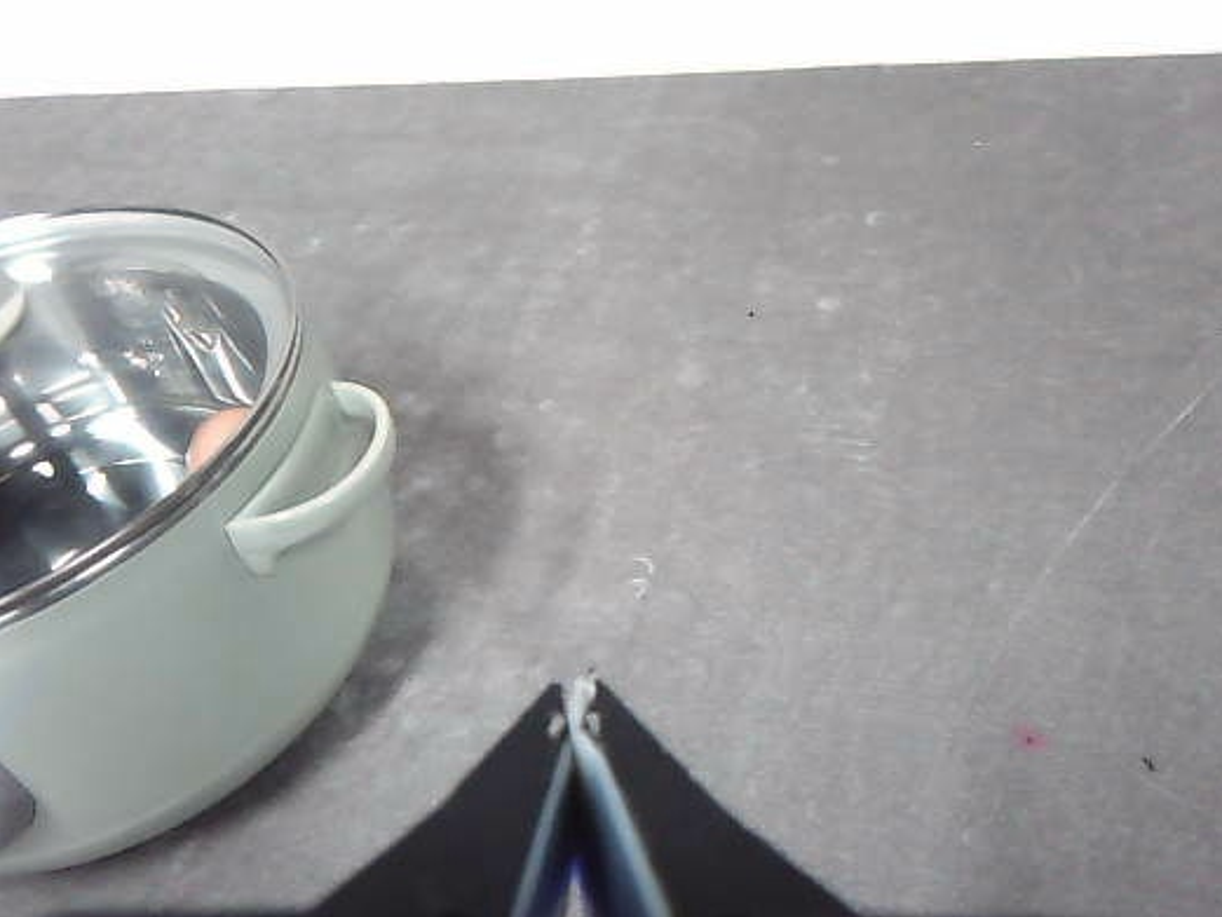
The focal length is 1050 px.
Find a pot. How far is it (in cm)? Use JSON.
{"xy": [163, 676], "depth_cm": 32.7}
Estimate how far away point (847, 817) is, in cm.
35.9
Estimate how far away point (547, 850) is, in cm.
10.0
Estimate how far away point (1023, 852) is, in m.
0.341
